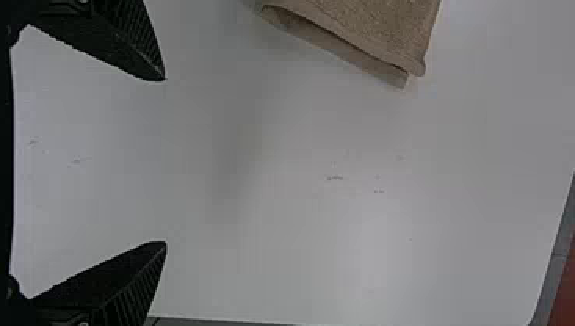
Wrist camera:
Query: Compute the depth of pixel <220, 199> in camera coordinates. Report lengths in cm. Tell me briefly.
Result: Approximately 27.5 cm.
Query: Checking: how far is pixel <32, 88> from my camera right now (cm)? Answer in a sentence.
Result: Its depth is about 22.7 cm.
Query: What's the distance from my viewpoint to pixel <536, 184> (cm)? Answer in a sentence.
Result: The depth is 38.9 cm.
Query: Assess if pixel <171, 149> is at a larger distance from the camera than pixel <466, 55>.
Result: No.
Query: What depth does the camera see pixel <57, 57> at (cm)? Tell me briefly.
Result: Looks like 22.9 cm.
